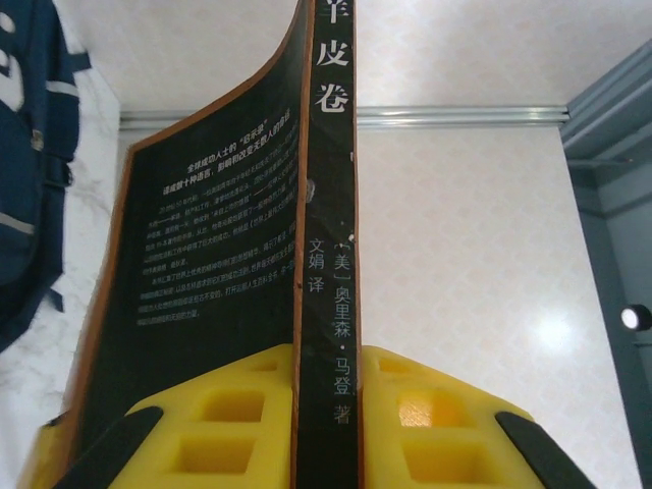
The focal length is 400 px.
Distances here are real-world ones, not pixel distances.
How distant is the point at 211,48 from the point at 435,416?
0.683m

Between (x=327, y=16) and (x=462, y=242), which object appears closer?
(x=327, y=16)

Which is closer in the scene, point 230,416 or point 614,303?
point 230,416

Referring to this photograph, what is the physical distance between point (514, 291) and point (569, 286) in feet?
0.384

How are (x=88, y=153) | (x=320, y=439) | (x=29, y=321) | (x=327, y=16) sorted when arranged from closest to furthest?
(x=320, y=439) < (x=327, y=16) < (x=29, y=321) < (x=88, y=153)

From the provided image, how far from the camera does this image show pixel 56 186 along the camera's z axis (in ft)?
1.342

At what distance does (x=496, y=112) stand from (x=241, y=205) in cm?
83.7

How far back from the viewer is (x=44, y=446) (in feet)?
0.502

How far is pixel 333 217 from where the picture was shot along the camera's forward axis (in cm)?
8.1

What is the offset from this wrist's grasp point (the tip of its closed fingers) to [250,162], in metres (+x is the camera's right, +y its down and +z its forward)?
(-0.030, -0.061, 0.061)

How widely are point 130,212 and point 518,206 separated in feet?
2.626

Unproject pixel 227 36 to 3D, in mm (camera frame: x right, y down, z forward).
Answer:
(-148, -316, 605)

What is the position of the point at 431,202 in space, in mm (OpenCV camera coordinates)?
(216, -82, 807)

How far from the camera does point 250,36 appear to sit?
607 mm

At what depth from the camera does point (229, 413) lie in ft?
0.240

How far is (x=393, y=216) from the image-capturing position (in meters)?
0.792

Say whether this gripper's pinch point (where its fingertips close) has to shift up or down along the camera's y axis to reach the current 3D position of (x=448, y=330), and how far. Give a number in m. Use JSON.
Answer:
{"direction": "down", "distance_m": 0.135}

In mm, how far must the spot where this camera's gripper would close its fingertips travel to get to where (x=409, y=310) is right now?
677

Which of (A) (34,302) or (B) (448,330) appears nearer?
(A) (34,302)

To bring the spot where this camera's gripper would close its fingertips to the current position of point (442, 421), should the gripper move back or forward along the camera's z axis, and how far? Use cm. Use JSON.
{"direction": "back", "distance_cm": 2.4}

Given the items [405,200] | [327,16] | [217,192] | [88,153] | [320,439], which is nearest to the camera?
[320,439]

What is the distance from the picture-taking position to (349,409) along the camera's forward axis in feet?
0.230

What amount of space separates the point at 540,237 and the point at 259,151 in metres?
0.801

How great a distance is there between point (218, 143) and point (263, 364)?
0.393 feet

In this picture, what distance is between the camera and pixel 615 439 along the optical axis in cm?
72.0

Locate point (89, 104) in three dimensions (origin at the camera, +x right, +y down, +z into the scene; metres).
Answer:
(-0.372, -0.218, 0.624)

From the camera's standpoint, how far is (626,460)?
0.713 m
